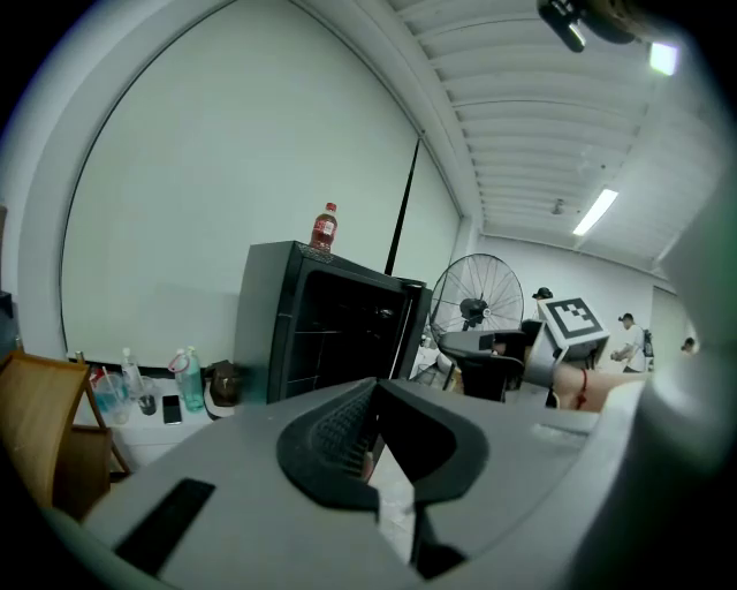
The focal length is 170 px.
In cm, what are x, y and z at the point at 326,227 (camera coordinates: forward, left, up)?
(43.3, 11.8, 17.5)

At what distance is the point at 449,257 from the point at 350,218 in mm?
2179

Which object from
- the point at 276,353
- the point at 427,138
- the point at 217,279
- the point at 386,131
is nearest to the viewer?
the point at 276,353

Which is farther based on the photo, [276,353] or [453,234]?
[453,234]

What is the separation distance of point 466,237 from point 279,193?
114.78 inches

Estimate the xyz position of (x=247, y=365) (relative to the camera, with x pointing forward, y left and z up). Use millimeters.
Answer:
(348, 298, -172)

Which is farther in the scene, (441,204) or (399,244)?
(441,204)

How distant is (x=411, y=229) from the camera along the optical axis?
1526 millimetres

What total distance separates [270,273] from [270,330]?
0.326 feet

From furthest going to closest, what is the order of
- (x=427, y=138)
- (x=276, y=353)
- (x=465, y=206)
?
1. (x=465, y=206)
2. (x=427, y=138)
3. (x=276, y=353)

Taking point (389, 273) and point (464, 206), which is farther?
point (464, 206)

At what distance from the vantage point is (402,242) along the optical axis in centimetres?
143.9

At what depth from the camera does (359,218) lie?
3.413 ft

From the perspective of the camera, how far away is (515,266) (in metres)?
2.85

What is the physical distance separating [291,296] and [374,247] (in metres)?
1.02

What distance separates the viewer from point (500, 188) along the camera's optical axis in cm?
208.1

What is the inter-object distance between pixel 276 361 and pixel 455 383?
1.79 m

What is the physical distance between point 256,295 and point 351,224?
81.0cm

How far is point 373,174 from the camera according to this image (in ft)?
3.42

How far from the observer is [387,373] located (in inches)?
19.71

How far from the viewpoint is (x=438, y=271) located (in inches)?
90.39

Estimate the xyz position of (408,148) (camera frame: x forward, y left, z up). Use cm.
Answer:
(126.0, -32.4, 129.8)

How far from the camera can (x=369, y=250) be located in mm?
1163
